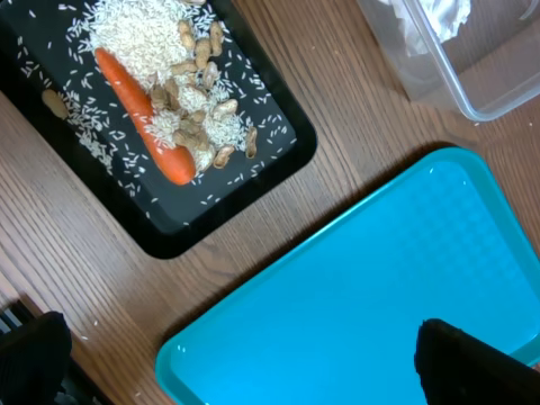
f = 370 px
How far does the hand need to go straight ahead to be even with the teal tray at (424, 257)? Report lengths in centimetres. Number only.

26.2

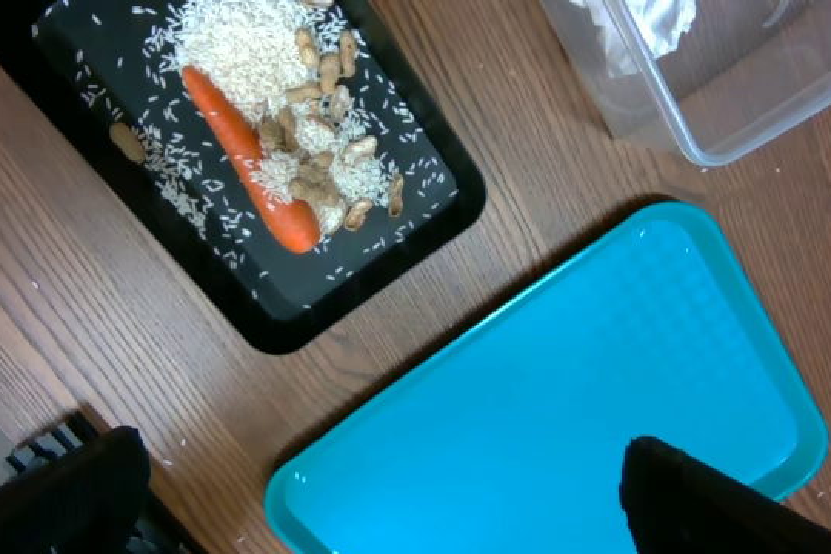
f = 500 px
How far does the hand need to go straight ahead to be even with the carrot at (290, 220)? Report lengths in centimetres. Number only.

23.6

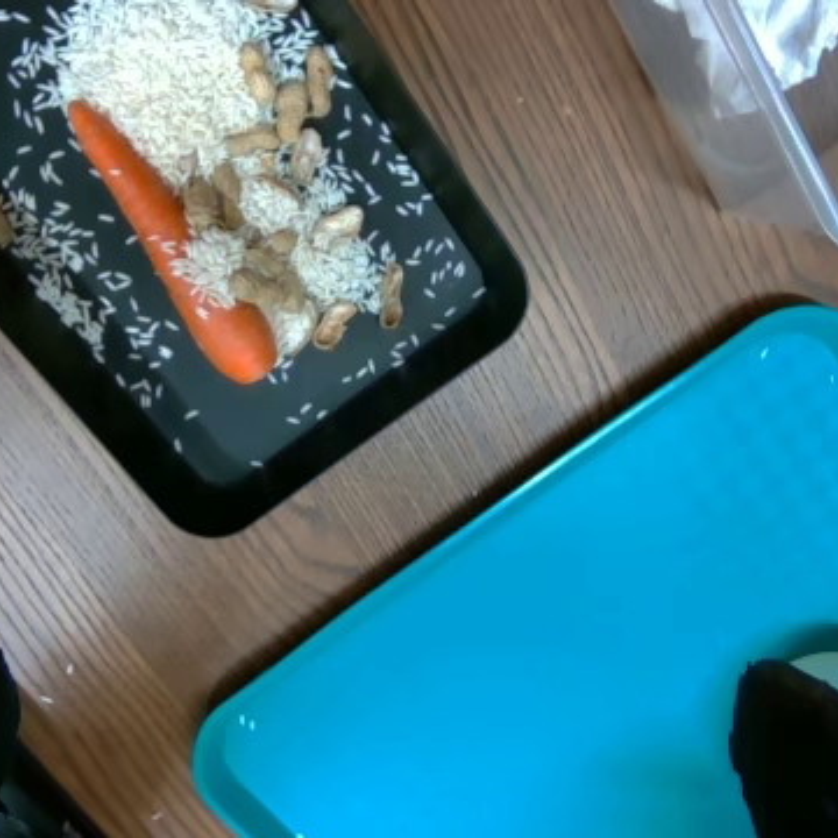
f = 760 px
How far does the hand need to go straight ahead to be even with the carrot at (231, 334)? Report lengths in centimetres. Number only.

23.6

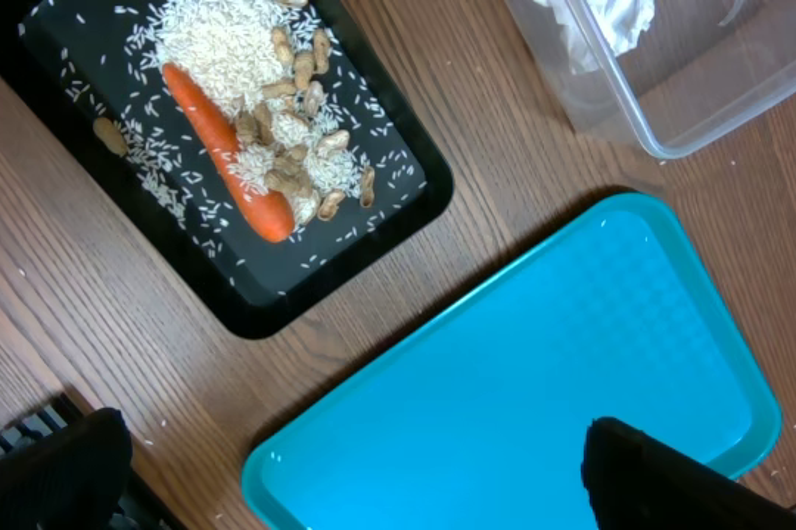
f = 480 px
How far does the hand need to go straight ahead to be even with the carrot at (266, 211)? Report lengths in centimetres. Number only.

23.6

